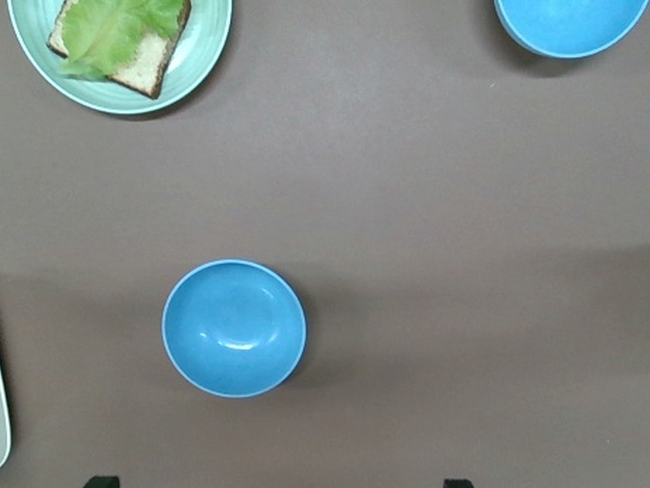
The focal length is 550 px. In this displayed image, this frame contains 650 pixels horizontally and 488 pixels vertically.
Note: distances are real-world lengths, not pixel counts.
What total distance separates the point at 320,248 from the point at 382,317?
9.6 cm

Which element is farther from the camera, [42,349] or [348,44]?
[42,349]

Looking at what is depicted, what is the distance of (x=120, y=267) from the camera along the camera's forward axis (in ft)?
1.80

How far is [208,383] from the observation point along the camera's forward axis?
0.53 meters

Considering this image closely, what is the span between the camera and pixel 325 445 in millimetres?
577

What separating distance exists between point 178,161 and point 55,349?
0.24 metres

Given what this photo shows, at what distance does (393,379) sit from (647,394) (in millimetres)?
274

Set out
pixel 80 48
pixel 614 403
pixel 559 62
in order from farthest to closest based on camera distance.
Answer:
pixel 614 403 > pixel 559 62 > pixel 80 48

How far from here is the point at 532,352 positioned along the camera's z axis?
56.4cm

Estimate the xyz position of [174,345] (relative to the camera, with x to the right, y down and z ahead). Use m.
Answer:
(-0.147, 0.100, 0.524)

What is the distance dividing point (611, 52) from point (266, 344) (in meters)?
0.43

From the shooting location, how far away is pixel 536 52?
19.01 inches

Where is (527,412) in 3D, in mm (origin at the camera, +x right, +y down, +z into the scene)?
(217, 182, 574)

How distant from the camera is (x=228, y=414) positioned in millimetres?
571

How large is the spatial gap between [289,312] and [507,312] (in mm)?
224

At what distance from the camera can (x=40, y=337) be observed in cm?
55.6

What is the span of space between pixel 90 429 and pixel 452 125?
0.49 m

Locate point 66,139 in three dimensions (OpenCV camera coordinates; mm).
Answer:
(-250, -101, 530)

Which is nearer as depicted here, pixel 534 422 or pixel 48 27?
pixel 48 27

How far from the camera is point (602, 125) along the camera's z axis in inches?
21.02

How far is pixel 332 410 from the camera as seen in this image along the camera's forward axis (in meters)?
0.57

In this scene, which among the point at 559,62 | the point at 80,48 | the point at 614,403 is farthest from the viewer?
the point at 614,403

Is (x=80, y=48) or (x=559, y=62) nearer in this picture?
(x=80, y=48)
